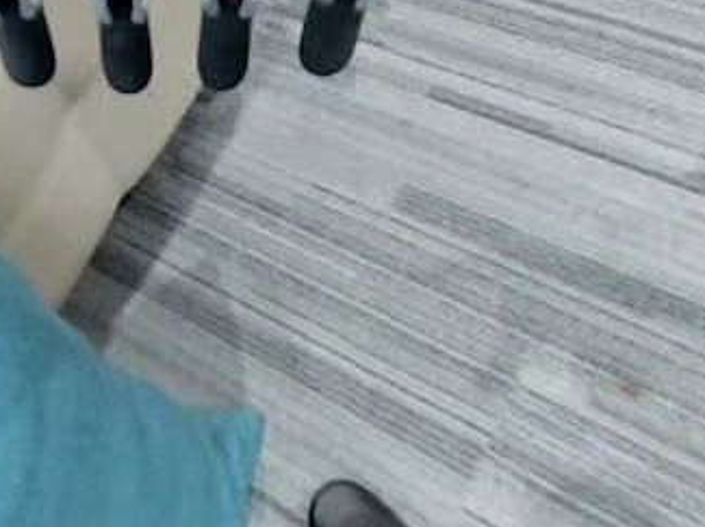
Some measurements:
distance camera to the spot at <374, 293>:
705 mm
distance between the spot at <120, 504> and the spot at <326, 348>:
313 mm
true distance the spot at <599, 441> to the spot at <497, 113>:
332 mm
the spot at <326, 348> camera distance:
685 mm
